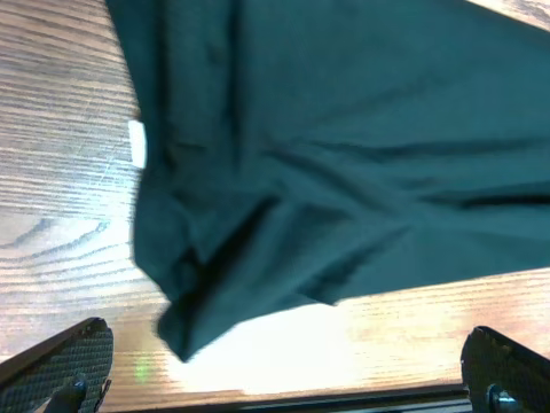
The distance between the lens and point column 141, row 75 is 18.4 cm.
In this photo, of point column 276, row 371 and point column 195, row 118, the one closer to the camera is point column 195, row 118.
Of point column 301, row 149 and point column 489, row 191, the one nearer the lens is point column 301, row 149.
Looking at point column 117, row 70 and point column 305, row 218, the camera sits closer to point column 117, row 70.
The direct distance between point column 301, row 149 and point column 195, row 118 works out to 6.2 cm.
